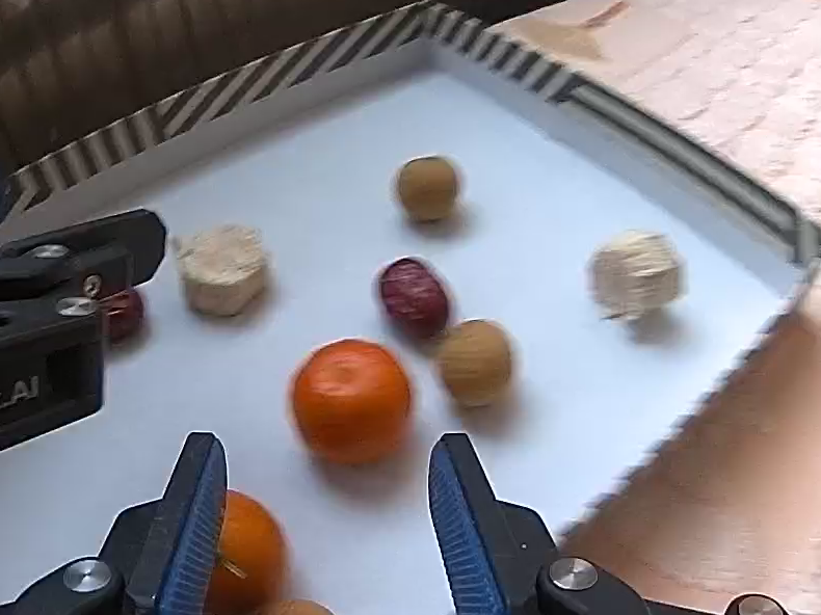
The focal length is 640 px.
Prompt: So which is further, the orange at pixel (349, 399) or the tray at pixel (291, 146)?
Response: the tray

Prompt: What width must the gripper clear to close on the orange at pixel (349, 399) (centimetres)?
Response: about 3.1 cm

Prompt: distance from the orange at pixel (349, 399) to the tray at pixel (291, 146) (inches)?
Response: about 6.0 in

